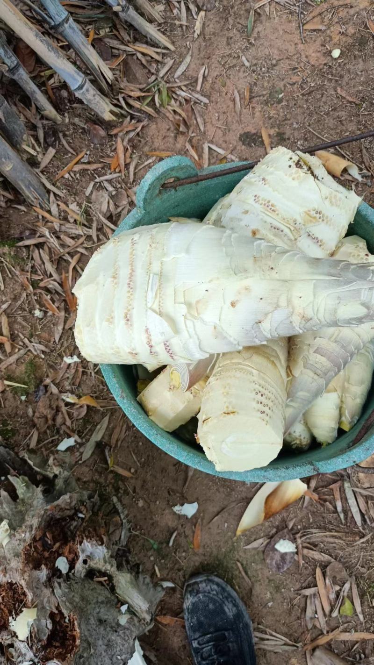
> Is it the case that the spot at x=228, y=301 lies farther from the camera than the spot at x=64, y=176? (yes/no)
no
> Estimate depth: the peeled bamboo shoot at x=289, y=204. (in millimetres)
around 779 millimetres
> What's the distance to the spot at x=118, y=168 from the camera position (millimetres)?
around 1111 millimetres
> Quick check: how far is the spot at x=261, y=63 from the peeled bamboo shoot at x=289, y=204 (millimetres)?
around 483 millimetres
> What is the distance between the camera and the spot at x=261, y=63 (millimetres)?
around 1143 millimetres
